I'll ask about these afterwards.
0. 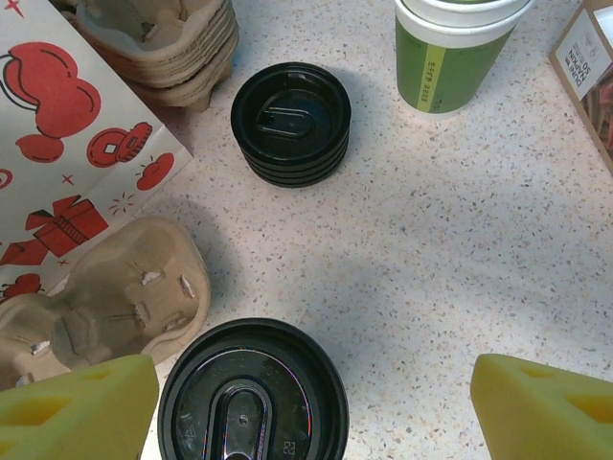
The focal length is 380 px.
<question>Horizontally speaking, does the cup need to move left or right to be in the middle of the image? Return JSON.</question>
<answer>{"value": "left"}</answer>
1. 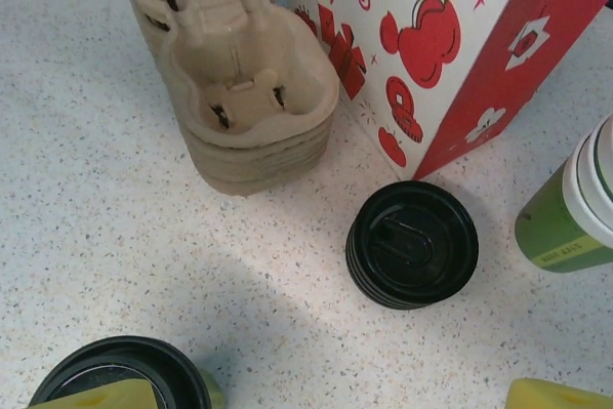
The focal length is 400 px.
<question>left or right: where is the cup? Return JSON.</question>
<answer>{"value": "right"}</answer>
